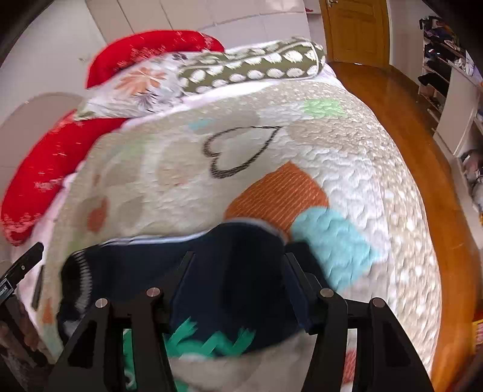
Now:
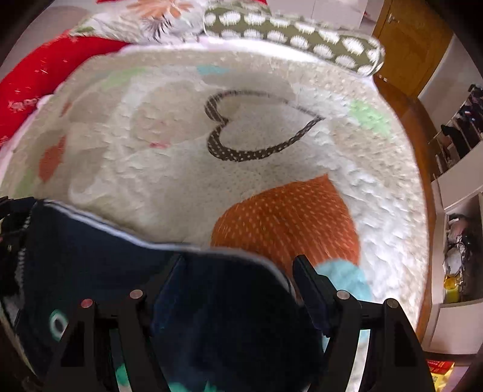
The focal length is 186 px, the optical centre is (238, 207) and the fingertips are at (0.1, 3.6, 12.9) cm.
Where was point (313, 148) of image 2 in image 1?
[278, 149]
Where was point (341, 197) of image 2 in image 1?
[302, 170]
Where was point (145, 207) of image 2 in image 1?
[180, 220]
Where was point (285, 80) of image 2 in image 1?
[252, 110]
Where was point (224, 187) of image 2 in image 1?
[225, 193]
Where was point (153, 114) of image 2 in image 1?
[169, 166]
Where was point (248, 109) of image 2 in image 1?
[230, 141]
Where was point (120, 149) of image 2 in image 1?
[154, 194]
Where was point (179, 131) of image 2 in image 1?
[190, 171]
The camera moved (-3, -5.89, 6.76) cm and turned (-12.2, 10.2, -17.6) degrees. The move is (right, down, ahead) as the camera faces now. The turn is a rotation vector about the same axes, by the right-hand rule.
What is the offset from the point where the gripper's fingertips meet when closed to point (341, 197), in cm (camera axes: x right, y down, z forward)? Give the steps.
Same point in image 1: (302, 170)
Lens distortion: too large to triangulate
Estimated depth ≈ 13.8 cm
Right of the camera ≈ 8.6 cm
Down from the camera ≈ -0.8 cm
Offset = (right, down, depth) − fingertips = (8.6, -0.8, 13.8) − (0.1, 3.6, 12.9) = (8.5, -4.4, 0.9) cm
Would the fingertips close on that exact spot? no
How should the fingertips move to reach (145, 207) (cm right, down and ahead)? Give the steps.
Same point in image 1: (180, 220)
Lens distortion: small
Corrected for the turn = (180, 220) rotated by (12.2, -10.2, 17.6) degrees = (145, 155)
Parallax in y = 155 − 207 = -52 px
Pixels from centre = 155 − 207 = -52 px
Depth = (focal length × move down − pixels from centre × move ahead) / parallax = (186 × (-5.89) − (-52) × 6.76) / (-52) = (-1095.54 − (-351.52)) / (-52) = -744.02 / (-52) = 14.3 cm
Right of the camera ≈ -7.8 cm
Down from the camera ≈ 0.0 cm
Offset = (right, down, depth) − fingertips = (-7.8, 0.0, 14.3) − (0.1, 3.6, 12.9) = (-7.9, -3.6, 1.4) cm
Would the fingertips close on that exact spot? no
